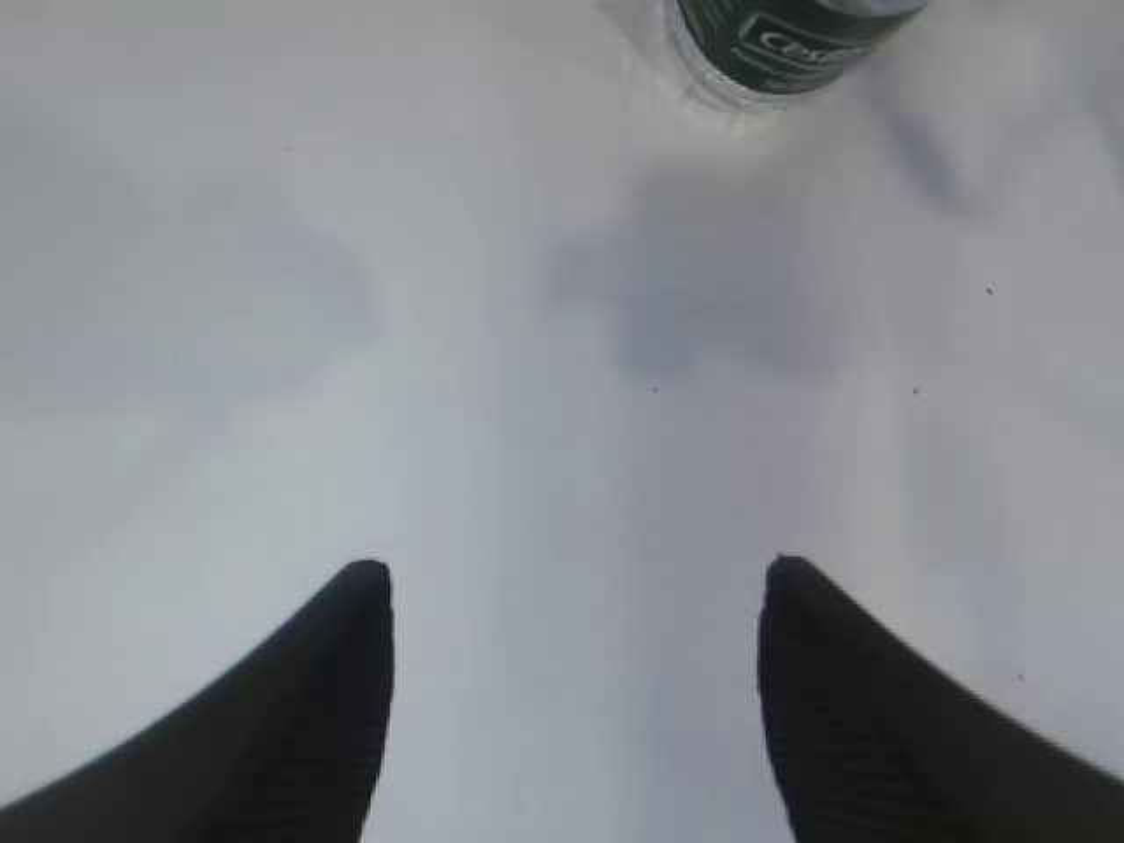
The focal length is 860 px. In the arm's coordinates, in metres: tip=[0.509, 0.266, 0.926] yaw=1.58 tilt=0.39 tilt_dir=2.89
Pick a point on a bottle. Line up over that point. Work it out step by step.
Bottle: pixel (756, 53)
Spot straight below the gripper: (521, 499)
Error right in the picture ≈ 0.056 m
Error up in the picture ≈ 0.118 m
Picture right, in the arm's axes = (cos(yaw), sin(yaw)) = (cos(1.58), sin(1.58)) = (-0.009, 1.000)
Picture up, in the arm's axes = (-sin(yaw), cos(yaw)) = (-1.000, -0.009)
Move = error right × picture right + error up × picture up = 0.056 × (-0.009, 1.000) + 0.118 × (-1.000, -0.009) = (-0.119, 0.055) m
Target = tip + move = (0.509, 0.266) + (-0.119, 0.055) = (0.390, 0.321) m
Length of the move = √((-0.119)² + 0.055²) = 0.131 m
Lined up before moving (within 0.02 m)? 0.131 ≥ 0.02, so no
